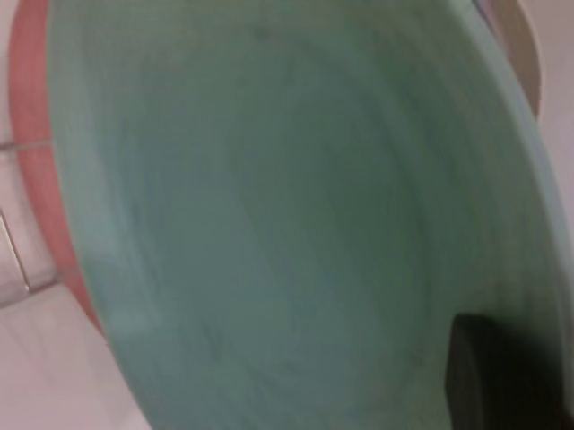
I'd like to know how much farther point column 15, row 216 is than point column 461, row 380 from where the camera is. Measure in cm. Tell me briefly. Close to 22.0 cm.
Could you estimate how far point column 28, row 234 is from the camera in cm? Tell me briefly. 33.5 cm, roughly.
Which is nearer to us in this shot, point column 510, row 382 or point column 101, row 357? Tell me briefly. Point column 510, row 382 is the nearer one.
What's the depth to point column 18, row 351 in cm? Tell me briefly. 32.8 cm or so.
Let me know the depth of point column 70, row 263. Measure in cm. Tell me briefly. Estimated at 34.3 cm.
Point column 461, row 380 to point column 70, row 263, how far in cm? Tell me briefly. That's roughly 28.6 cm.
